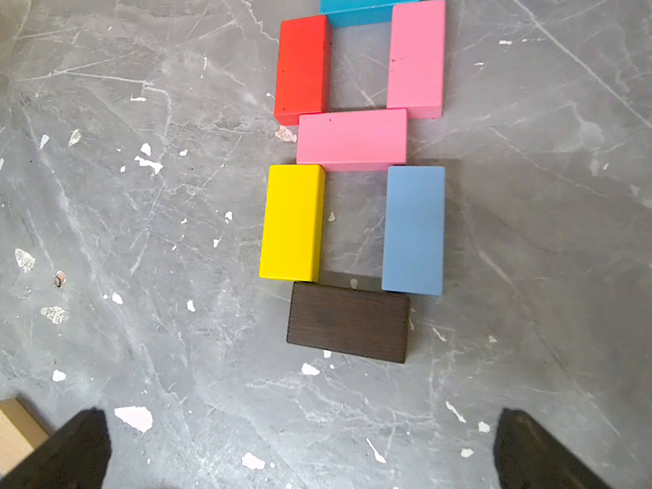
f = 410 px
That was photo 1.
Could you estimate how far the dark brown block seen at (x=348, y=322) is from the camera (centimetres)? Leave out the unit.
20.0
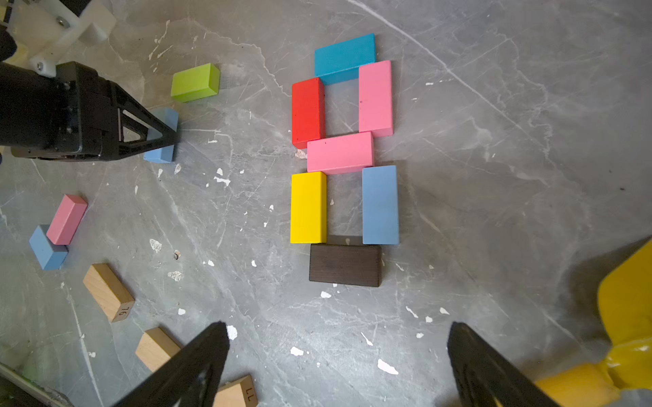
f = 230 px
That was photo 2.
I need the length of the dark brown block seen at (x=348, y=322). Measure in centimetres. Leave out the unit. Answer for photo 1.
5.8
